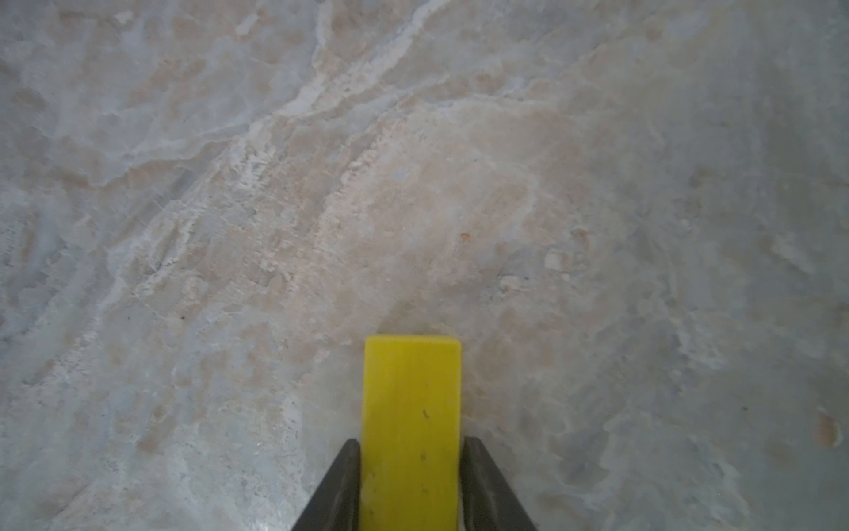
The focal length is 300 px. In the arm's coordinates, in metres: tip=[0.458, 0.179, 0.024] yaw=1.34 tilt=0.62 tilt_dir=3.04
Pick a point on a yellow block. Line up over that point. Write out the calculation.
Yellow block: at (412, 390)
Where the gripper would land: (413, 451)
Gap right in the image ≈ 0.000 m
Gap up in the image ≈ 0.018 m
Image right, in the arm's axes = (cos(yaw), sin(yaw)) = (cos(1.34), sin(1.34)) = (0.229, 0.973)
Image up, in the arm's axes = (-sin(yaw), cos(yaw)) = (-0.973, 0.229)
Move = gap right × image right + gap up × image up = 0.000 × (0.229, 0.973) + 0.018 × (-0.973, 0.229) = (-0.018, 0.004) m
New position = tip + move = (0.458, 0.179) + (-0.018, 0.004) = (0.440, 0.183) m
Distance to move = √((-0.018)² + 0.004²) = 0.018 m
Lined up to begin with (within 0.02 m)? 0.018 < 0.02, so yes
